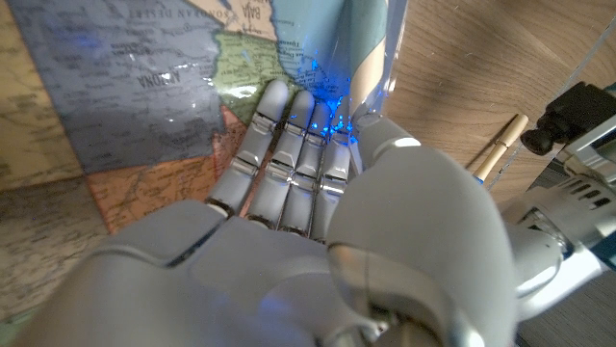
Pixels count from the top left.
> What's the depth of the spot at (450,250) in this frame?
Somewhere near 46 mm.
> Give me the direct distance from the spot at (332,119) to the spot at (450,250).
Roughly 97 mm in a straight line.
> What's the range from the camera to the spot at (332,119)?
It's about 129 mm away.
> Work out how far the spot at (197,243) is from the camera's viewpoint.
Somewhere near 68 mm.
